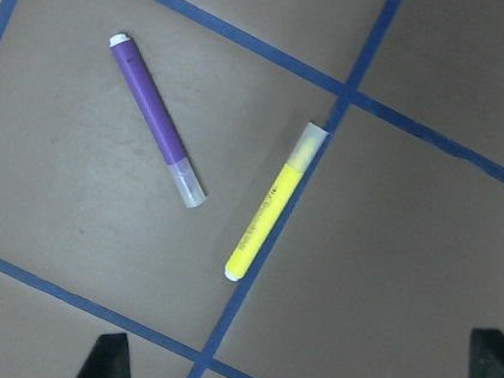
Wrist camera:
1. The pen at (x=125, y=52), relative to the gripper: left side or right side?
left
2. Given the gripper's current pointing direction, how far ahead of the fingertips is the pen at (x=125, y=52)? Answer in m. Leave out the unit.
0.228
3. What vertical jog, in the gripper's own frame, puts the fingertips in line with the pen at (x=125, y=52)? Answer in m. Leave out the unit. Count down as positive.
-0.096
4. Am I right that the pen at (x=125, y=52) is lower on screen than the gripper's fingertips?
no
